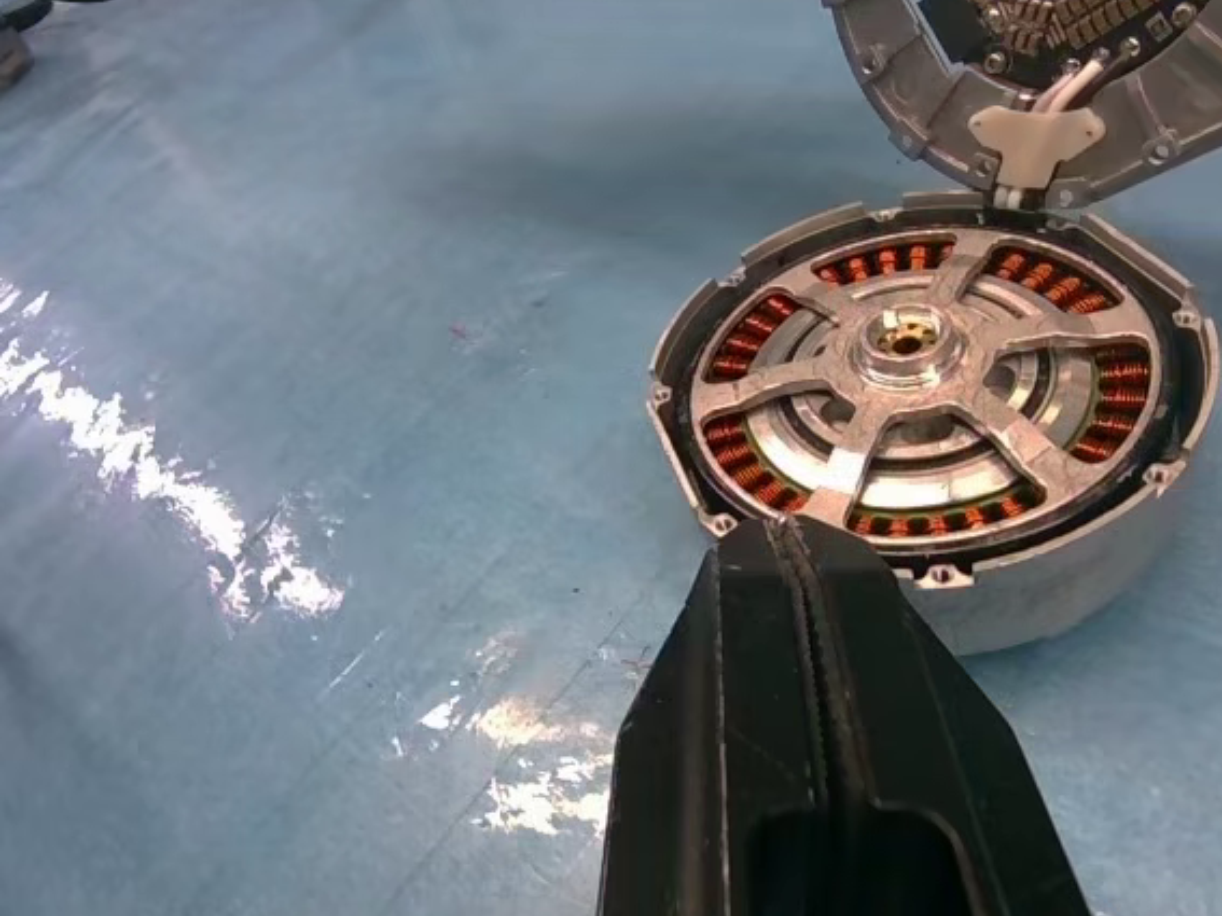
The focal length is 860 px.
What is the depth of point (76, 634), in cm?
21.4
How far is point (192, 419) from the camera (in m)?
0.26
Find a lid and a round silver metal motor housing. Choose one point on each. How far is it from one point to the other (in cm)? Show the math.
Lid: at (1061, 63), depth: about 15.8 cm
Round silver metal motor housing: at (955, 384), depth: about 14.8 cm
Gap in the image plane: about 6.6 cm
Depth gap = 15.8 - 14.8 = 1.0 cm
Distance = sqrt(gap in the image plane^2 + depth gap^2) = sqrt(6.6^2 + 1.0^2) = 6.7 cm
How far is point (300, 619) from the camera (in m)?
0.20
